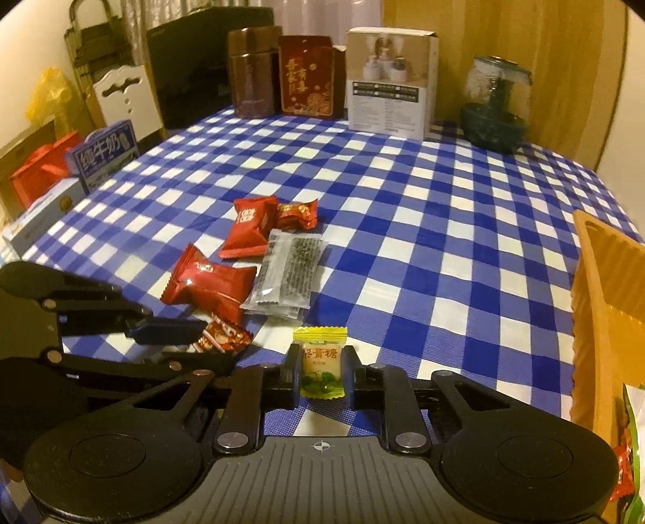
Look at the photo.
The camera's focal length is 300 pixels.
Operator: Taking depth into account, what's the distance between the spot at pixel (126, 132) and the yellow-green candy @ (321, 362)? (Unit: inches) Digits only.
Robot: 38.4
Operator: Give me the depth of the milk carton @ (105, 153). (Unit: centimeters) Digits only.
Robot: 69.6
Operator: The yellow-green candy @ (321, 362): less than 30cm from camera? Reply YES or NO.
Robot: YES.
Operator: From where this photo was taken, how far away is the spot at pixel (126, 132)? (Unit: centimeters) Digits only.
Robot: 74.1
